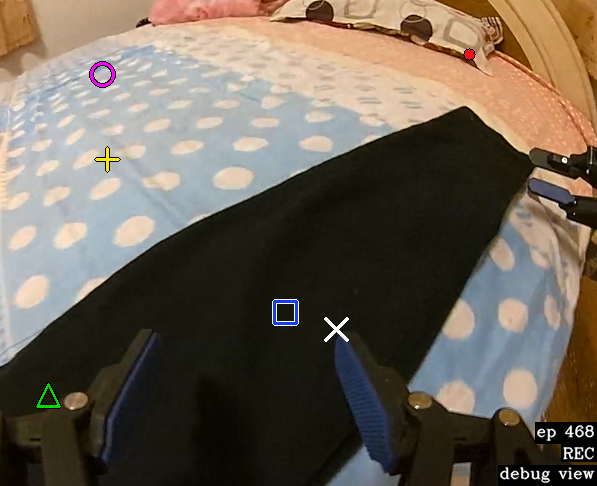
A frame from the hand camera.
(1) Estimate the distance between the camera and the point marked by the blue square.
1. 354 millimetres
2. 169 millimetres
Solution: 2.
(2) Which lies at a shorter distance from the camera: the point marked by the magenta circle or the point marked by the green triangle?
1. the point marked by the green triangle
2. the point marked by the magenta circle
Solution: 1.
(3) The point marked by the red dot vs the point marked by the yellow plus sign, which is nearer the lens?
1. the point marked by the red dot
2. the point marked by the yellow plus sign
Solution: 2.
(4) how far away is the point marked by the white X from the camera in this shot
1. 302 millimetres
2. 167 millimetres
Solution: 2.
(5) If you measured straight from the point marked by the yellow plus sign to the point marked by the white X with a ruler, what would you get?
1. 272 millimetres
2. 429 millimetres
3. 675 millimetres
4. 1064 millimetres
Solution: 1.
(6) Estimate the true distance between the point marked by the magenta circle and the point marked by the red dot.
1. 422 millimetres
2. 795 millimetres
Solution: 2.
